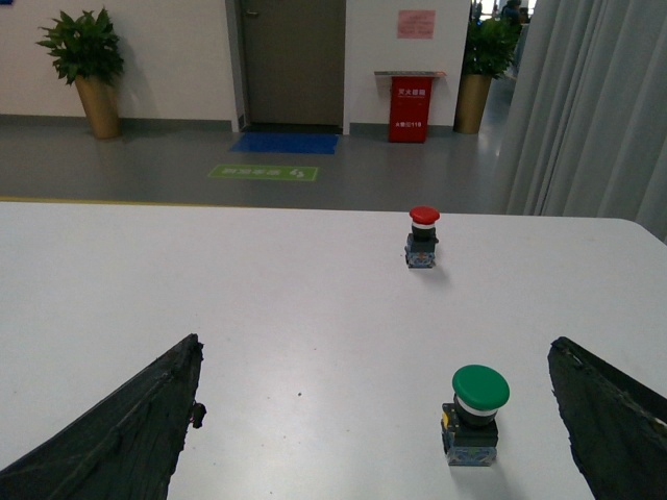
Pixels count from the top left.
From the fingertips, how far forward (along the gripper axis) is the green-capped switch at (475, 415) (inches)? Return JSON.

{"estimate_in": 4.1}

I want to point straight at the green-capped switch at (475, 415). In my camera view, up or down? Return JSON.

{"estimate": "down"}

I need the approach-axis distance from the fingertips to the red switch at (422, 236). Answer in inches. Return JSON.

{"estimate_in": 15.2}

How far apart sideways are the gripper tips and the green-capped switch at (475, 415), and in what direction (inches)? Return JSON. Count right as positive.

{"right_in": 3.3}

